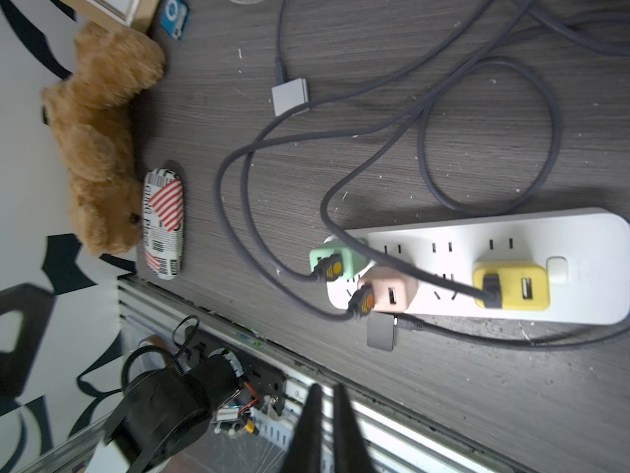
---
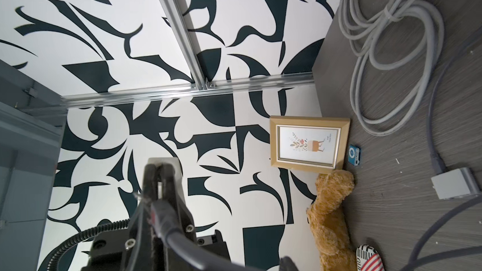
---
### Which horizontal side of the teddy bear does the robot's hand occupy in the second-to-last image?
right

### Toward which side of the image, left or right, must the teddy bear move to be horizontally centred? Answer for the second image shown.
left

